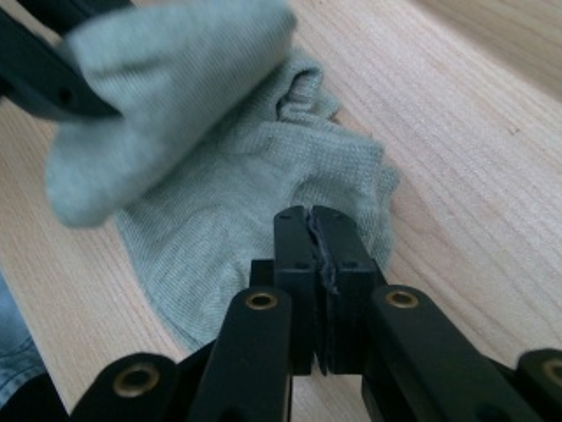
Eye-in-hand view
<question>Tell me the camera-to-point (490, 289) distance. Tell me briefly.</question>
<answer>I'd estimate 10.1 cm.</answer>
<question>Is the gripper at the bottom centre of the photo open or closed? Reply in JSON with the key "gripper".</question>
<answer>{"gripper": "closed"}</answer>
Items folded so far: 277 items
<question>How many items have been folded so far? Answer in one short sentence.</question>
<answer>So far, 277 items have been folded.</answer>
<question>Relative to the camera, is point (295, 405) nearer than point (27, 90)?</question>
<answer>nope</answer>
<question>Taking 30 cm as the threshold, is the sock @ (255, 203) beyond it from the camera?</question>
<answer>nope</answer>
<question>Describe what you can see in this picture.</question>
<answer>A piece of soft, ribbed grey-green fabric lies on a pale wooden surface, with part of it lifted or folded over at the upper left by a black gripper. Another black gripper, with brass-coloured rings at its joints, reaches in from the bottom with its fingers together. A bit of blue denim shows at the lower left edge.</answer>
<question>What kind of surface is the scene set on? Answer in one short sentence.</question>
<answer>The surface is light-coloured wood with a visible grain.</answer>
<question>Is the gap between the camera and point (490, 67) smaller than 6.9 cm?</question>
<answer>nope</answer>
